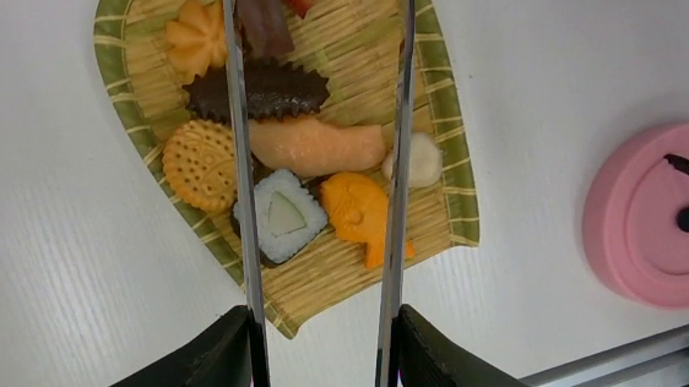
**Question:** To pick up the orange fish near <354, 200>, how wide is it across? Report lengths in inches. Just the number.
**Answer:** 1.2

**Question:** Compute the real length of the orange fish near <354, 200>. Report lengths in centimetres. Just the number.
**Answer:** 5.4

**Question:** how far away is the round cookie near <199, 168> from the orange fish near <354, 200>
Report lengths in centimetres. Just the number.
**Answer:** 8.3

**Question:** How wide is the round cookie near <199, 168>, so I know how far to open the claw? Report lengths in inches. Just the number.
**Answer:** 1.4

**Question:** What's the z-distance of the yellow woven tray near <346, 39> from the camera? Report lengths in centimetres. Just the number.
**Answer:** 26.2

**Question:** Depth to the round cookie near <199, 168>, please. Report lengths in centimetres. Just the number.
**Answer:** 24.3

